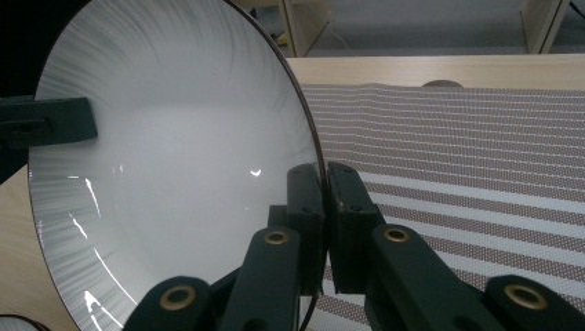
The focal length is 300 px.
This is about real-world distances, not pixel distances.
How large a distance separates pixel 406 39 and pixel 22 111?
1960mm

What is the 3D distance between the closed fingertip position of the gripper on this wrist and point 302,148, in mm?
16

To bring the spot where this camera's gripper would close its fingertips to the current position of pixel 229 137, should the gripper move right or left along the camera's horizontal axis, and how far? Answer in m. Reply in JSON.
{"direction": "left", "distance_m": 0.040}

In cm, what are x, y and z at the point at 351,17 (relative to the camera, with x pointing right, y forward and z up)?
(42.0, 212.5, 105.5)

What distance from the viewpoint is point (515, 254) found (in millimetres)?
217

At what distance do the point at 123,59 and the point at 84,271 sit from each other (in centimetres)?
12.1

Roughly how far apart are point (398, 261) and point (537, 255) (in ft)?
0.727

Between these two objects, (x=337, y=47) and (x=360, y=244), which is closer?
(x=360, y=244)

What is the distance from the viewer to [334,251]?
80 mm

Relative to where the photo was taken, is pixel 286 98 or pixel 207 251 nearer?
pixel 286 98

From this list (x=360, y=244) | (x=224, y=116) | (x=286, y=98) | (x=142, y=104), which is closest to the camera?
(x=360, y=244)

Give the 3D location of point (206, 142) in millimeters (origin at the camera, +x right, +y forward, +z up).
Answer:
(-45, 158, 12)

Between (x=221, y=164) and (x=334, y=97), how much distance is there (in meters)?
0.274

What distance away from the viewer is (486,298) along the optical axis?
54mm

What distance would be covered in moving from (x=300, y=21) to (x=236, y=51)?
69.55 inches

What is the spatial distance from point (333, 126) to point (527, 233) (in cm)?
21.1

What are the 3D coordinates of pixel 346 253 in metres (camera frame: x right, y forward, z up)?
(0.014, 0.075, -0.022)

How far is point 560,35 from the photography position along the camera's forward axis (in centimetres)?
145.0

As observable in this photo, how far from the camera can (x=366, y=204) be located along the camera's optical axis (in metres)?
0.078

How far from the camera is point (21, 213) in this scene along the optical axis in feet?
1.231

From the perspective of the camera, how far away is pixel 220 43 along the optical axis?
122 mm

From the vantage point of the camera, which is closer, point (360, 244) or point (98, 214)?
point (360, 244)

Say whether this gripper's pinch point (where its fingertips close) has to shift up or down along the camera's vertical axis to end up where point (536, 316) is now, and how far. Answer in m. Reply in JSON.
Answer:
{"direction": "down", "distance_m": 0.018}

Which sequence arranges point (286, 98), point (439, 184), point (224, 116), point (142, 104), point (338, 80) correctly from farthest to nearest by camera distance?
1. point (338, 80)
2. point (439, 184)
3. point (142, 104)
4. point (224, 116)
5. point (286, 98)

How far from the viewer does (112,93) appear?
0.167 m

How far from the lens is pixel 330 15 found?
7.109ft

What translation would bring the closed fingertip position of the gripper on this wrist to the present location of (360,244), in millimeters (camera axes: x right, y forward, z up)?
(8, -38, -13)
